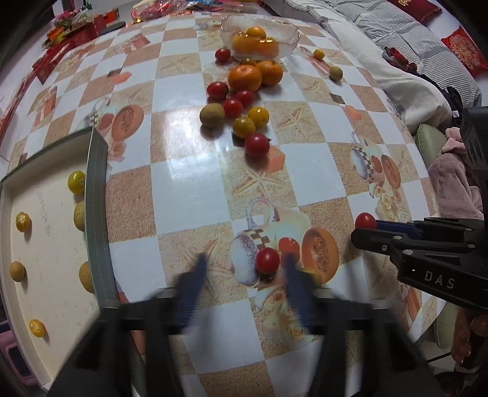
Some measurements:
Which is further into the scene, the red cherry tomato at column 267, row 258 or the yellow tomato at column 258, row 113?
The yellow tomato.

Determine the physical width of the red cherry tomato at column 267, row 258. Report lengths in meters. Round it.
0.02 meters.

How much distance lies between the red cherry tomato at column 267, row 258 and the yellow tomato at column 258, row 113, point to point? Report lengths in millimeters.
135 millimeters.

